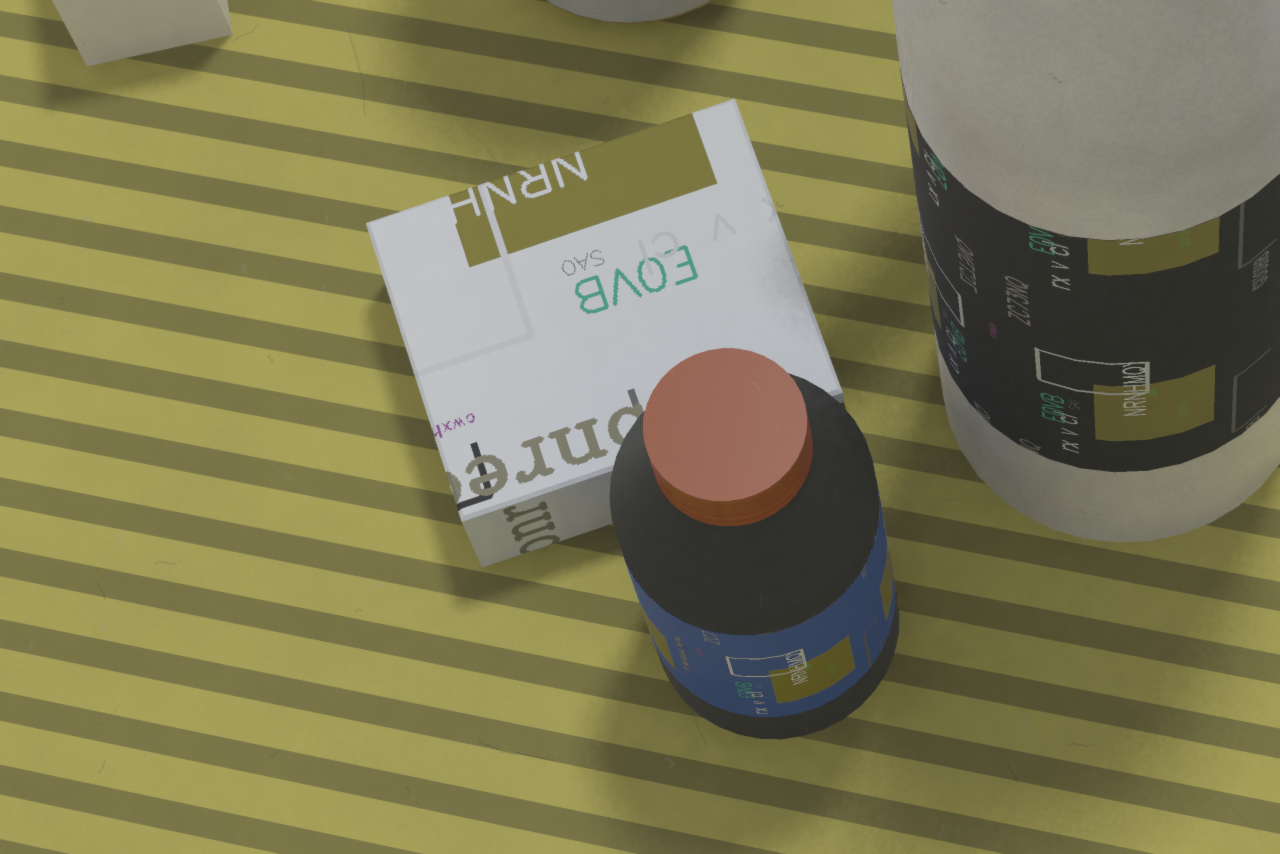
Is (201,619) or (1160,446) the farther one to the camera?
(201,619)

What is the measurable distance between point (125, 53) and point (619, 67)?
0.11 meters

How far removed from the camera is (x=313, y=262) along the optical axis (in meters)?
0.90

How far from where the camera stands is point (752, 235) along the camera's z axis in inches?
33.72

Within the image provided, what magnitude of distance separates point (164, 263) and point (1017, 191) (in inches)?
10.13

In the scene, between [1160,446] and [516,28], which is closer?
[1160,446]

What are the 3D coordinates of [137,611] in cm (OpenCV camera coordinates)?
(-10.6, 3.9, 87.3)

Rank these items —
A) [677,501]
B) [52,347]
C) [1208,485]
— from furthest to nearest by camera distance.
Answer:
1. [52,347]
2. [1208,485]
3. [677,501]

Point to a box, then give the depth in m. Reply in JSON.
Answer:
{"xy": [586, 313], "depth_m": 0.854}

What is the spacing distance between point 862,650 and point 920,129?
13.6 centimetres

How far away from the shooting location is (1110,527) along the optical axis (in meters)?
0.84

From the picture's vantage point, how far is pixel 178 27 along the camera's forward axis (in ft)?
3.00

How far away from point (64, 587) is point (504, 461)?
10.3 centimetres

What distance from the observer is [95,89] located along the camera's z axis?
920 millimetres

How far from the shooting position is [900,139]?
2.929 feet

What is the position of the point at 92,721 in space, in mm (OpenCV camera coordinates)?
(-114, 61, 865)

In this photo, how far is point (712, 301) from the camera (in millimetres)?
852

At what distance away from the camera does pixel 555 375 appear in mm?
850
